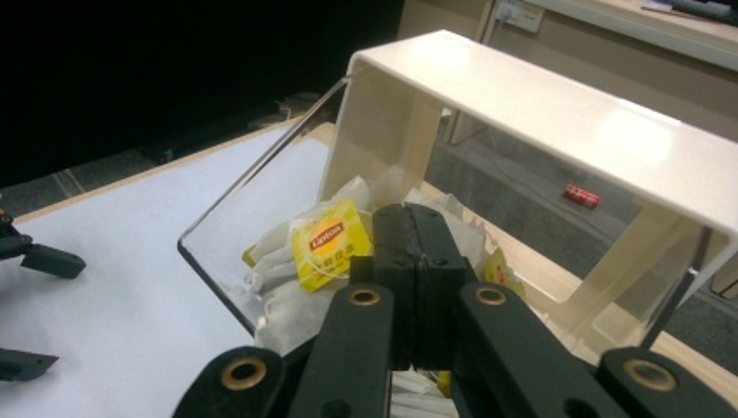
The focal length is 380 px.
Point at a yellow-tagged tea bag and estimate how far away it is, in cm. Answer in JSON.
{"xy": [331, 239], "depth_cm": 13.9}
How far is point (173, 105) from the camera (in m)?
1.262
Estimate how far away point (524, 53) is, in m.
1.398
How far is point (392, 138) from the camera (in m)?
0.199
